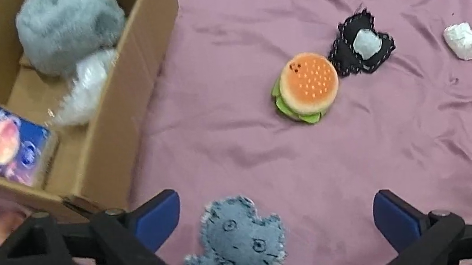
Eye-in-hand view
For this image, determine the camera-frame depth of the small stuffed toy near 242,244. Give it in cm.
The small stuffed toy near 242,244 sits about 21.1 centimeters away.
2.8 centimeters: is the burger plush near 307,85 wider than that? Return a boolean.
True
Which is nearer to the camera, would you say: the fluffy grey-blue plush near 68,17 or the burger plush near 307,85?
It looks like the fluffy grey-blue plush is nearer.
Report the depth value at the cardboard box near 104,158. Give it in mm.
I'd say 171 millimeters.
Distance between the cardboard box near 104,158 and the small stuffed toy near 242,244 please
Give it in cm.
It's about 10.4 centimeters.
